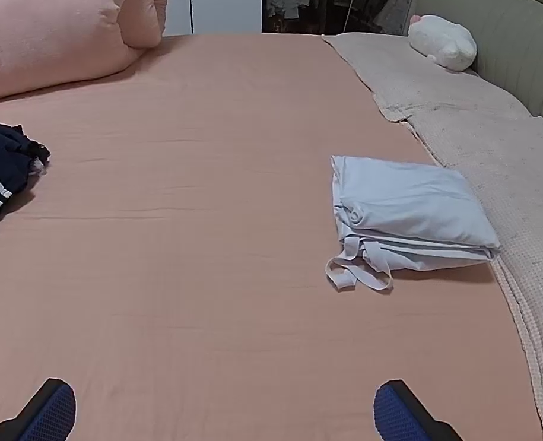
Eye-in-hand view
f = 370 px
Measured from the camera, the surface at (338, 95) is 0.818 meters away.
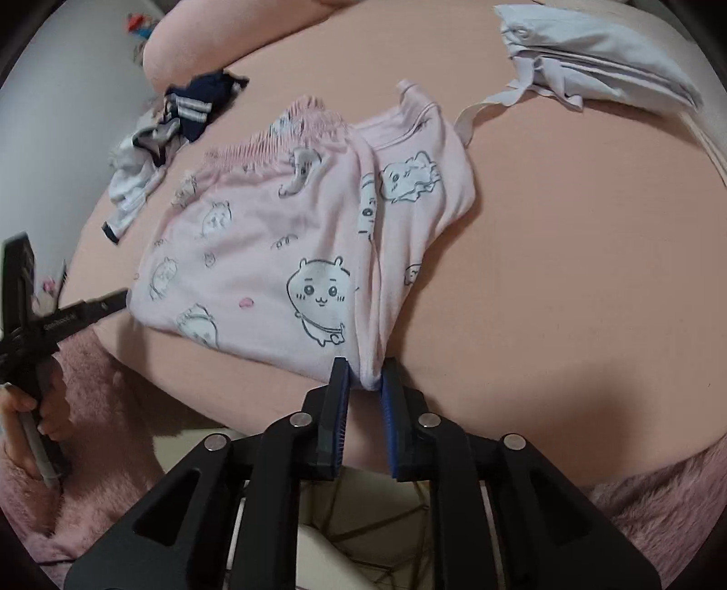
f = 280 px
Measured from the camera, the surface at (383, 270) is 0.150 meters away.
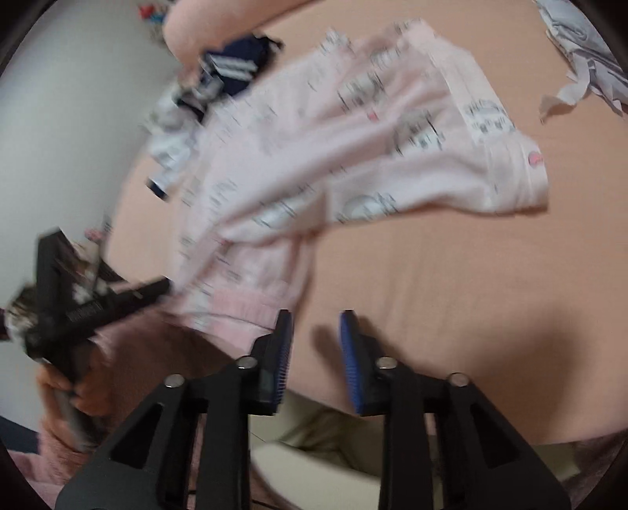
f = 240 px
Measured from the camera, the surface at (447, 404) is 0.059 meters away.
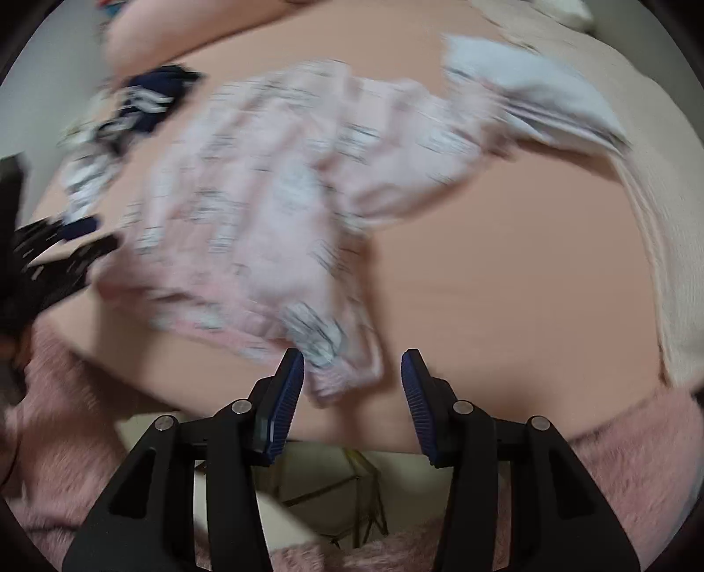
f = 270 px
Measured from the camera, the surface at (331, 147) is 0.207 meters away.
